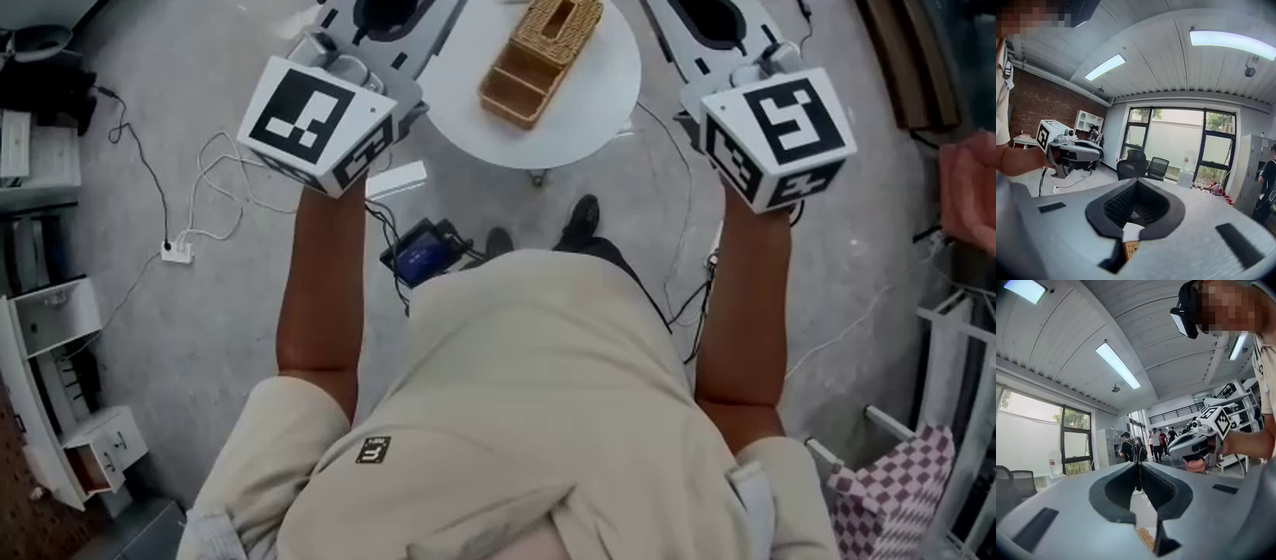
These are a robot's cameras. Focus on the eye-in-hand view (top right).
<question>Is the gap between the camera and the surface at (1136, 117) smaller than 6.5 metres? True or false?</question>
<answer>true</answer>
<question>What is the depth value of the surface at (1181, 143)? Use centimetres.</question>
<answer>224.2 centimetres</answer>
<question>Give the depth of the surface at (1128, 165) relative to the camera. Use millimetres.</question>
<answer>1032 millimetres</answer>
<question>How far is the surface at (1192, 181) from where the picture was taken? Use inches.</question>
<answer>72.0 inches</answer>
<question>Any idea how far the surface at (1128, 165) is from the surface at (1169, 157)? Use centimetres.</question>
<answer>176.8 centimetres</answer>
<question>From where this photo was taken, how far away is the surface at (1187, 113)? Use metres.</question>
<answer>2.238 metres</answer>
